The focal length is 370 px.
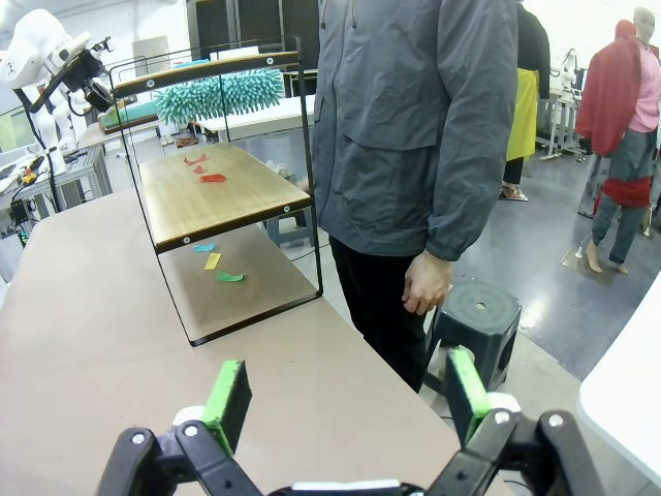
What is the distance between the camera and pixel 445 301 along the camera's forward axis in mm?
1170

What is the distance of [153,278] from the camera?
2.048 feet

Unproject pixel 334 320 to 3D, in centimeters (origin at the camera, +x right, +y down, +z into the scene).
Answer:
(0.4, 8.8, 51.5)

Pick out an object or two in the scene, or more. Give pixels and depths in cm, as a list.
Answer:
- dark stool (480,315): 110.4 cm
- person (413,155): 56.5 cm

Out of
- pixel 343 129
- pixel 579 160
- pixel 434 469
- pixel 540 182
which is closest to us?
pixel 434 469

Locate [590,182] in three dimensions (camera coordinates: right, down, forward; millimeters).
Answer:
(1936, -565, 2267)

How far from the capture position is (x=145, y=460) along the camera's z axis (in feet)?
0.267

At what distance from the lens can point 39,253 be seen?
0.737 metres

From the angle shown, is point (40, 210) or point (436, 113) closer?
point (436, 113)

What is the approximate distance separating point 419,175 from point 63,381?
2.080 ft

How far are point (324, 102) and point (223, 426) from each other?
672mm

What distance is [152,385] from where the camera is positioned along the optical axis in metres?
0.418

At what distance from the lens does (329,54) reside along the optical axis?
622 millimetres

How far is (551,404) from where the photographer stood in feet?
3.779

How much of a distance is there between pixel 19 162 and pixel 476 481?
123.72 inches

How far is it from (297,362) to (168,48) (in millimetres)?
6606

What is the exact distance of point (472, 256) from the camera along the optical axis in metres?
2.018
